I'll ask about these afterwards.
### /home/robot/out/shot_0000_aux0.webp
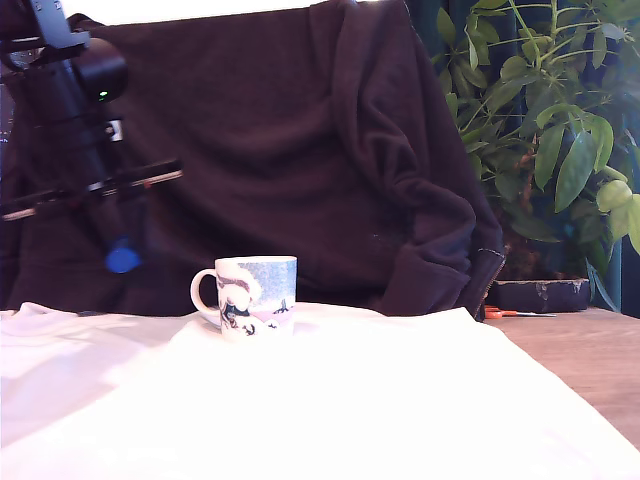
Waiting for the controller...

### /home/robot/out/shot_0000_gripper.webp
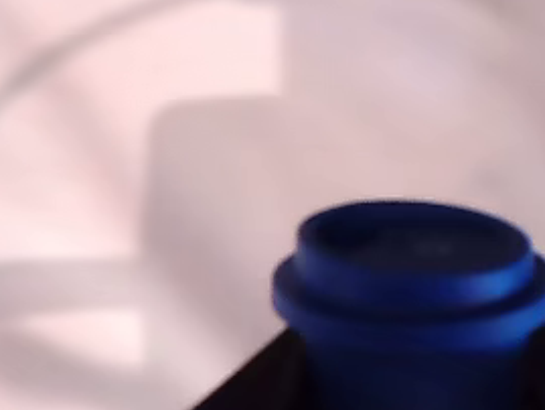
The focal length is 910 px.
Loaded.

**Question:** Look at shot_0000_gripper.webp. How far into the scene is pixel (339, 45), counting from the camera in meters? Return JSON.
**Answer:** {"answer_m": 0.199}

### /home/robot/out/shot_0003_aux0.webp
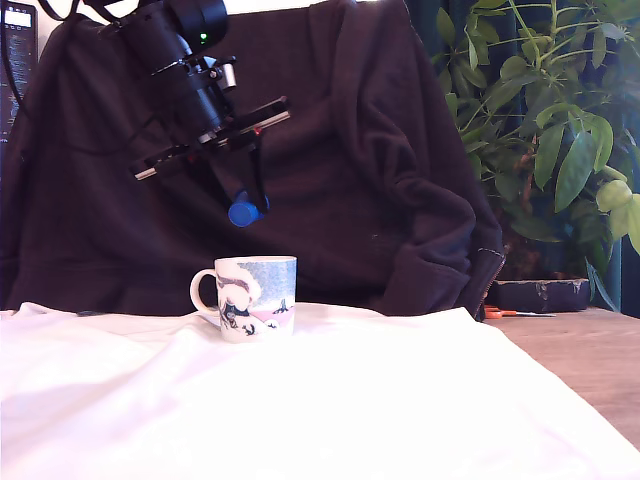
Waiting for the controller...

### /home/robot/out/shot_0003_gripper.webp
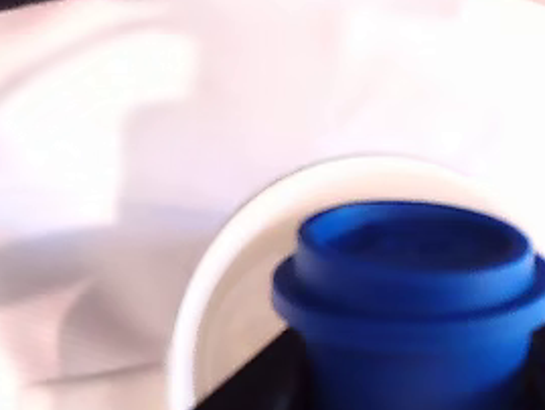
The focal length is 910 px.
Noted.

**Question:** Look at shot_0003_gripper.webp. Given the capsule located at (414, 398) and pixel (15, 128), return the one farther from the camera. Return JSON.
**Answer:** {"answer": "pixel (15, 128)"}

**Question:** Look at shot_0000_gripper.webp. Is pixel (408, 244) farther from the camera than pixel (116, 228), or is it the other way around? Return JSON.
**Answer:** {"answer": "pixel (116, 228)"}

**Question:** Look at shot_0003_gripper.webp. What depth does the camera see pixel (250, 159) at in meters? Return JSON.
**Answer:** {"answer_m": 0.250}

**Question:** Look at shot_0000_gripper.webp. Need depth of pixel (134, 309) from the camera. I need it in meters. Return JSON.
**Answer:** {"answer_m": 0.193}

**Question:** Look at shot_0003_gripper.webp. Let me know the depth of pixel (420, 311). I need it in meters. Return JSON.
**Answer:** {"answer_m": 0.103}

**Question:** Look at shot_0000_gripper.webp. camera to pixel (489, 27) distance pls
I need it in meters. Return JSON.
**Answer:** {"answer_m": 0.204}

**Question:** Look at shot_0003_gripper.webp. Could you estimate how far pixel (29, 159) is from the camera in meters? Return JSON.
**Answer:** {"answer_m": 0.241}

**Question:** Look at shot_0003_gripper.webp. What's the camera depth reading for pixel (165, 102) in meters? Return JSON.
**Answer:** {"answer_m": 0.249}

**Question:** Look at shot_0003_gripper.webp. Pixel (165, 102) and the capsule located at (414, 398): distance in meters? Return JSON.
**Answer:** {"answer_m": 0.158}

